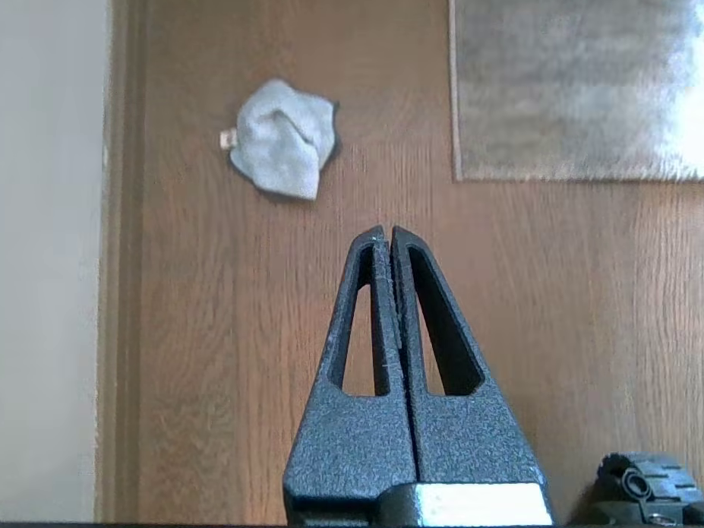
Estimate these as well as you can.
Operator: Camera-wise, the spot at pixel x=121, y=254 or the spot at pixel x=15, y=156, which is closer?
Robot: spot at pixel x=15, y=156
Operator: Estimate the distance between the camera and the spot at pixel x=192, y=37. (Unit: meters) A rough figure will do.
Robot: 0.64
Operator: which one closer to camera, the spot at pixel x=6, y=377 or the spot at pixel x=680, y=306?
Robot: spot at pixel x=6, y=377
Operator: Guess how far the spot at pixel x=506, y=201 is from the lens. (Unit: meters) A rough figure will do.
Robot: 0.63
